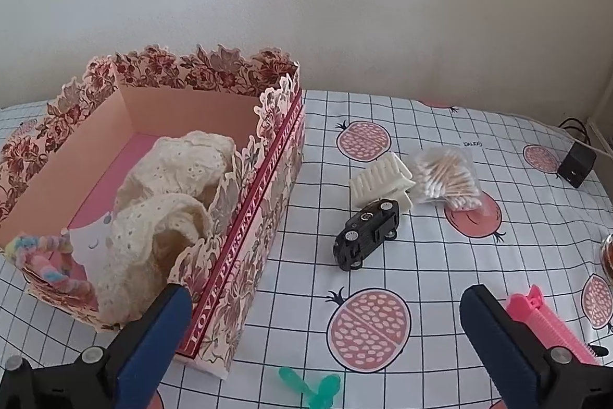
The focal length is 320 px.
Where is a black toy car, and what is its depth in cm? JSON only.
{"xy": [367, 233], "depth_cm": 24.1}
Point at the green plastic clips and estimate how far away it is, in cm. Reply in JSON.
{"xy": [313, 406], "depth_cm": 17.1}
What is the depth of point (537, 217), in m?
0.29
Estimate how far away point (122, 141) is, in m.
0.31
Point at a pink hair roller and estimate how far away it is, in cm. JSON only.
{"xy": [550, 325], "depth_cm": 17.8}
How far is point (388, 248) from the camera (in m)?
0.26
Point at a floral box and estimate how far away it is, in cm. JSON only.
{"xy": [253, 197], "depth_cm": 18.3}
